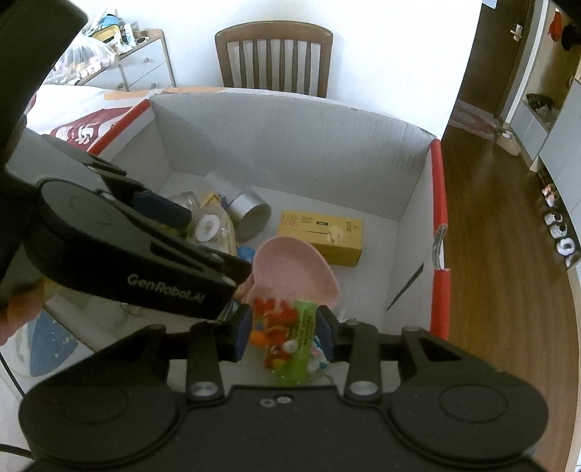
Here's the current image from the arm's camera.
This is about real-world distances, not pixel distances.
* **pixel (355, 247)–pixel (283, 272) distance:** 0.063 m
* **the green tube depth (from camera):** 0.166 m
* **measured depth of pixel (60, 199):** 0.063 m
